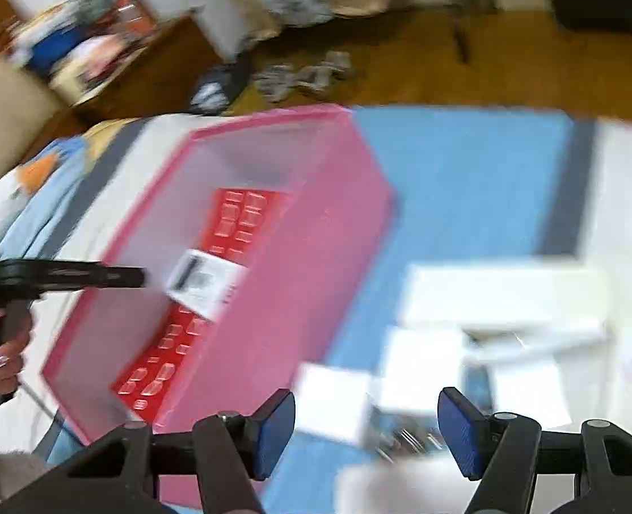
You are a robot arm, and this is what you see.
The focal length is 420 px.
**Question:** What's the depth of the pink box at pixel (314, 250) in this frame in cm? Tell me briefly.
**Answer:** Roughly 28.1 centimeters.

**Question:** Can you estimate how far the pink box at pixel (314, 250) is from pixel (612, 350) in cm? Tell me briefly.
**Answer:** Close to 20.1 centimeters.

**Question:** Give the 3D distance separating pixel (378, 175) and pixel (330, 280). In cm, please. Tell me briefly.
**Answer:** ~9.4 centimeters

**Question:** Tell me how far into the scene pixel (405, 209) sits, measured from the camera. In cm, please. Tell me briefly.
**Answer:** Looks like 35.5 centimeters.

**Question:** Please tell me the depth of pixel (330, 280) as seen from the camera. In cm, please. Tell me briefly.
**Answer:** It's roughly 29.7 centimeters from the lens.

